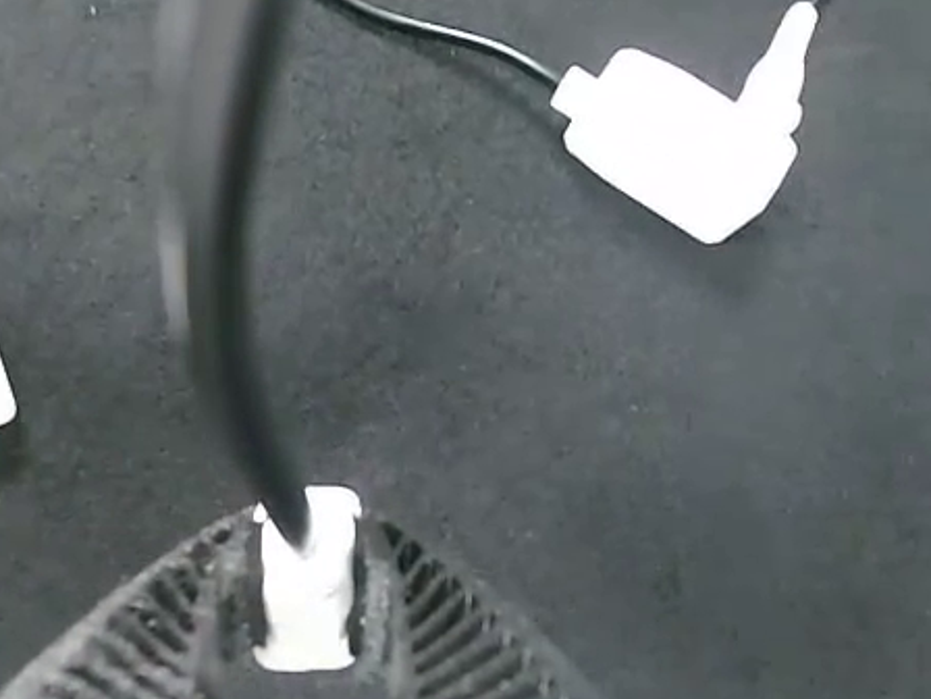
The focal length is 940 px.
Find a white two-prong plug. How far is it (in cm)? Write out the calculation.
Pixel: (306, 627)
Edges: (262, 578), (352, 578)
Span in pixels = 352 - 262 = 90 px
Real span: about 1.2 cm
Depth = focal length * real span / span in pixels = 940 * 1.2 / 90 = 12.5 cm
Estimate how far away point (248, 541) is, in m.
0.121
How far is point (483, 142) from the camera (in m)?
0.243
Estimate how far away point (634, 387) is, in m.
0.241
